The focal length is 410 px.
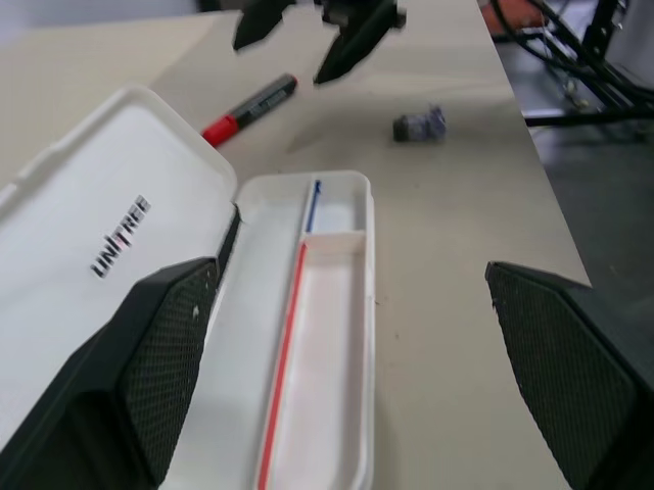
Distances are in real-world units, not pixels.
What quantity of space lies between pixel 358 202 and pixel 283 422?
0.496 ft

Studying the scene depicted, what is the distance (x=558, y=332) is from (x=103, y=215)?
200mm

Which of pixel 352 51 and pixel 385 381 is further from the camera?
pixel 352 51

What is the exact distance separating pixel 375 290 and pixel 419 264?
1.19 inches

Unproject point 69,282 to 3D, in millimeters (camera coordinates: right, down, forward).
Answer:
(-113, 16, 177)

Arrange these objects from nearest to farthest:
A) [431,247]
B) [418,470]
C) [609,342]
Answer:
[609,342]
[418,470]
[431,247]

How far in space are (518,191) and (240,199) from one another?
189mm

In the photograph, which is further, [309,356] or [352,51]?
[352,51]

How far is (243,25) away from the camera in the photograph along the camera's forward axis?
301mm

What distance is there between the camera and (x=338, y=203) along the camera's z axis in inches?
10.81

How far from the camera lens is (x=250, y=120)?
378 millimetres

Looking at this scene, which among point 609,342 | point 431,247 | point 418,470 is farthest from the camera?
point 431,247

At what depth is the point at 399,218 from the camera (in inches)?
10.21

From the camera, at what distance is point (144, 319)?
0.217 ft

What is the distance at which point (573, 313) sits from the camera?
0.068 m

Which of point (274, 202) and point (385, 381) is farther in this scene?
point (274, 202)

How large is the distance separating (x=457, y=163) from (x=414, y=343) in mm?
157

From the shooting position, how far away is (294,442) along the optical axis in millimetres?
166

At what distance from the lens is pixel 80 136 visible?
20.5 cm

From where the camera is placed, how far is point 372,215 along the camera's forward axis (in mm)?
256

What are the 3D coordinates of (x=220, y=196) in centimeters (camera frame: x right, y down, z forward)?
(-7.2, -3.4, 27.4)

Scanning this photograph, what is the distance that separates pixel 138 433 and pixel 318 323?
0.490 ft

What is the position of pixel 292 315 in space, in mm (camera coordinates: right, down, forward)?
(-17, 36, 210)
